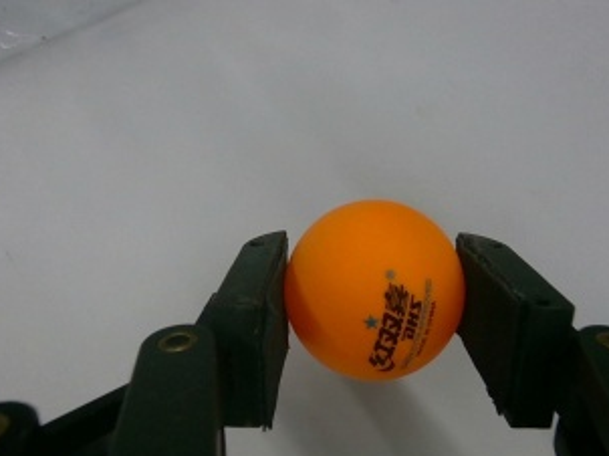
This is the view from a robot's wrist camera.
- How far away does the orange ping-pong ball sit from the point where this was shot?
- It's about 6.8 cm away.
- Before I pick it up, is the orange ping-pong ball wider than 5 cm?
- nope
